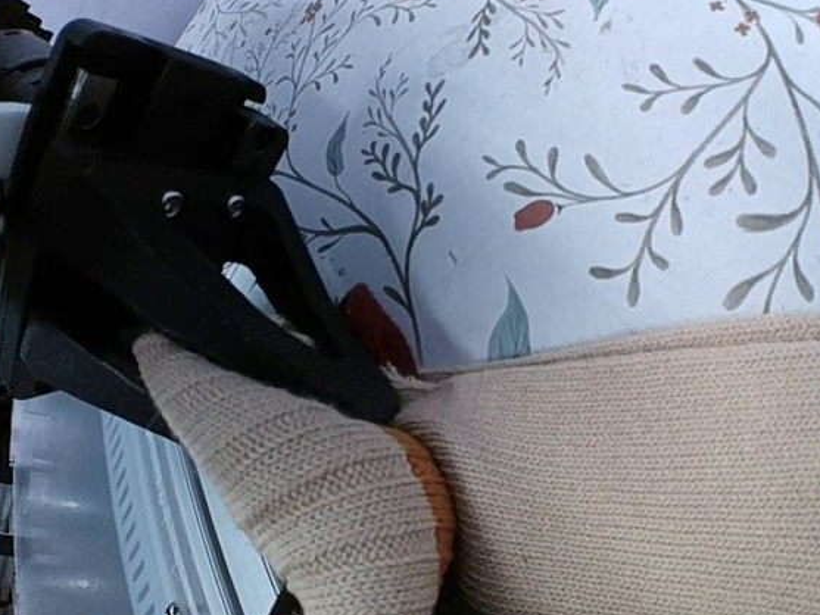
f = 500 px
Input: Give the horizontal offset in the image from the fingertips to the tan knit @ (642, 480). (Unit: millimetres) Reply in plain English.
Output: Lining my fingers up with the tan knit @ (642, 480) takes a sideways move of 45 mm to the right.
